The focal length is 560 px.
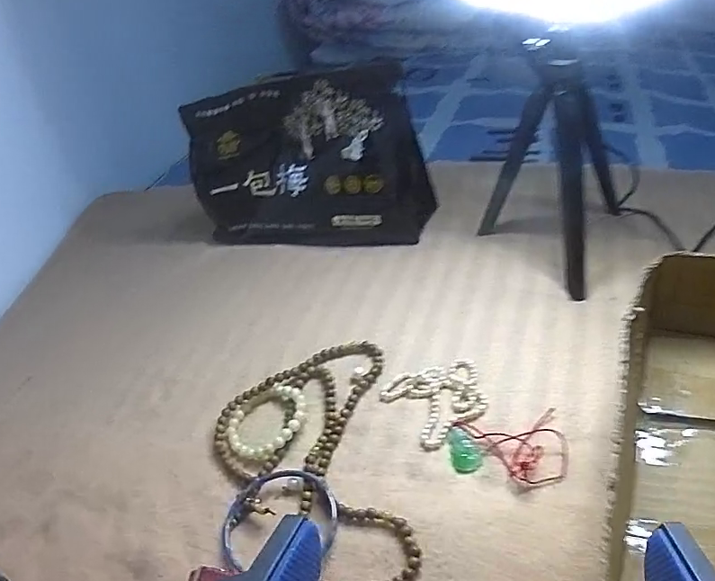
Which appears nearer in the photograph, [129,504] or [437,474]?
[437,474]

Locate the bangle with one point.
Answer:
[280,507]

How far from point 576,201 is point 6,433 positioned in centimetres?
52.4

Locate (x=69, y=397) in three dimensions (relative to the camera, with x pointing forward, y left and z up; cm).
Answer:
(44.0, 26.1, -8.2)

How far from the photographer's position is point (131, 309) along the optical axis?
1.706 feet

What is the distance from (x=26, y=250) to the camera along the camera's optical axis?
0.653m

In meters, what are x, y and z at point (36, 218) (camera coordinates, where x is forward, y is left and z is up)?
(0.663, 0.444, 0.112)

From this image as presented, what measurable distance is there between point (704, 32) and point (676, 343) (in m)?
1.275

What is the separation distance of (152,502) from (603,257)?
38.9 cm

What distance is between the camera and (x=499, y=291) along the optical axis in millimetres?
413

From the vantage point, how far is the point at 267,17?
1098 mm

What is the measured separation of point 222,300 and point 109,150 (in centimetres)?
45.2

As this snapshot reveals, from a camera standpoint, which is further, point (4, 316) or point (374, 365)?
point (4, 316)

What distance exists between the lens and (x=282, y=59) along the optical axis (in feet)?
3.876

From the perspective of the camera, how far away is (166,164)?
899 mm

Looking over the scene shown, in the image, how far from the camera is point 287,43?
1.176m

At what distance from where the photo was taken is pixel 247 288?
1.629 feet

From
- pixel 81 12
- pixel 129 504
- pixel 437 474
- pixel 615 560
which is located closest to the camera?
pixel 615 560
